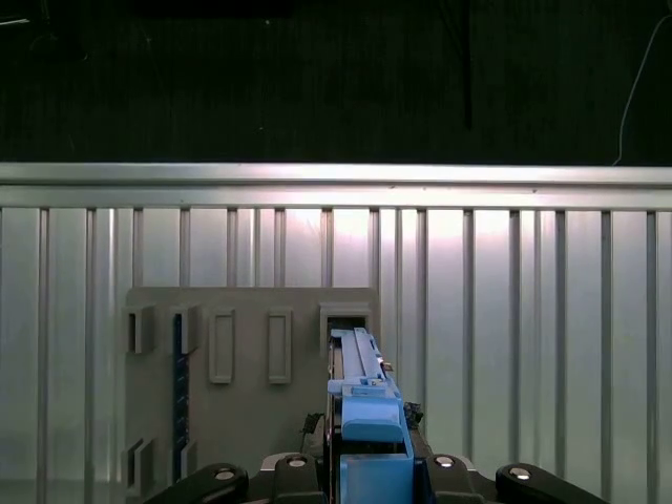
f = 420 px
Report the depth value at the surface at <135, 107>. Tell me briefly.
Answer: Close to 114.6 centimeters.
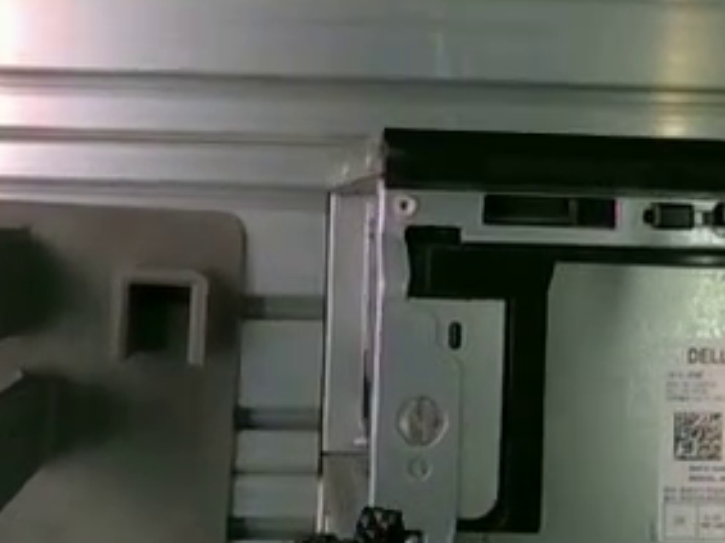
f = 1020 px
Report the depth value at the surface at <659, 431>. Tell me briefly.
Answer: Close to 21.7 centimeters.
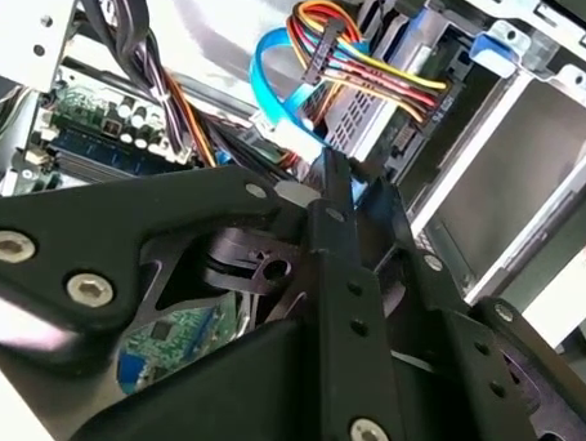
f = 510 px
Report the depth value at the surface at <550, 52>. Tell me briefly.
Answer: Close to 18.9 centimeters.
